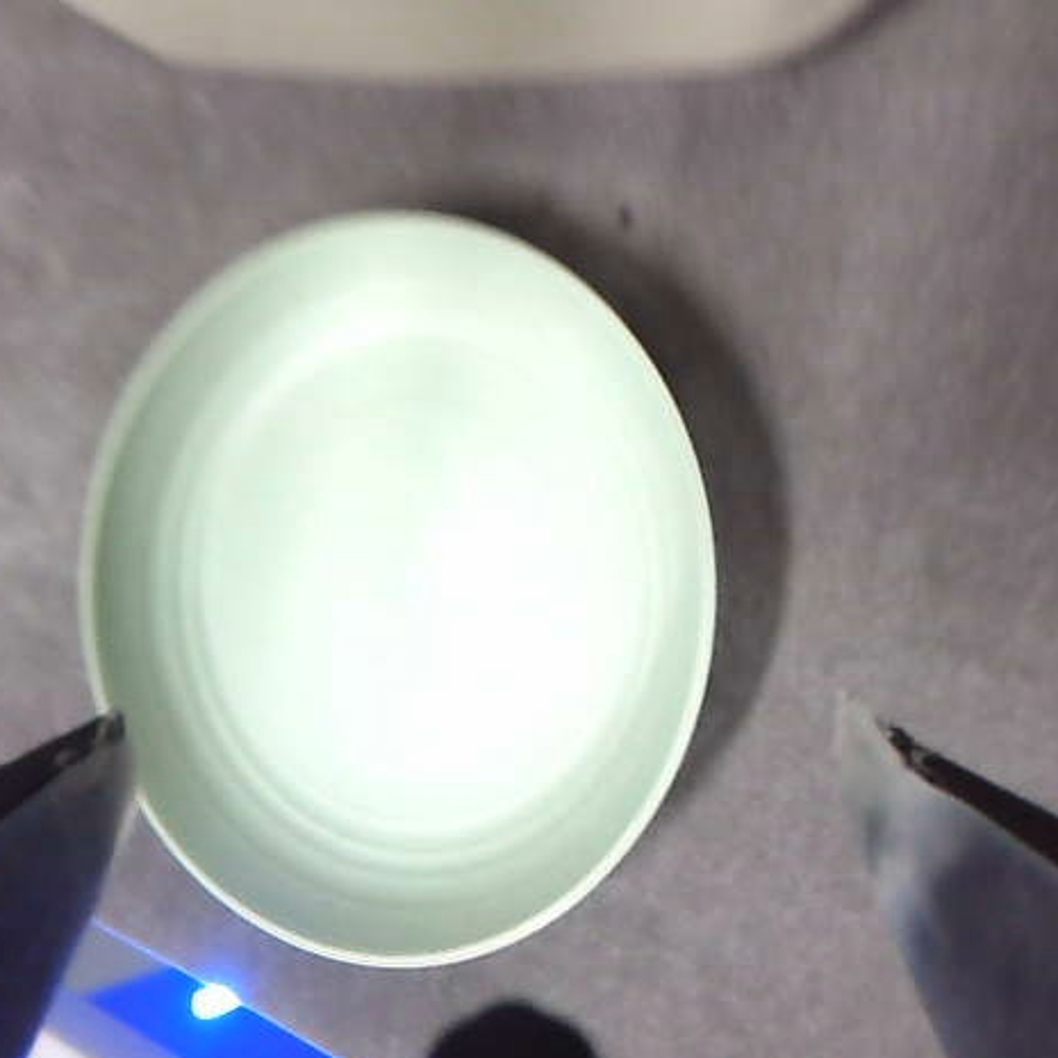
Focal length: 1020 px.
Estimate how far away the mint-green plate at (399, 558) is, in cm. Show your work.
True span ≈ 20.0 cm
Opposite edges: (399, 215), (399, 965)
Apparent span = 965 − 215 = 750 px
Depth = focal length × true span / apparent span = 1020 × 20.0 / 750 = 27.2 cm
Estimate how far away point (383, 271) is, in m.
0.290
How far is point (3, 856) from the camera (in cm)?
9.9
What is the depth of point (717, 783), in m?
0.259
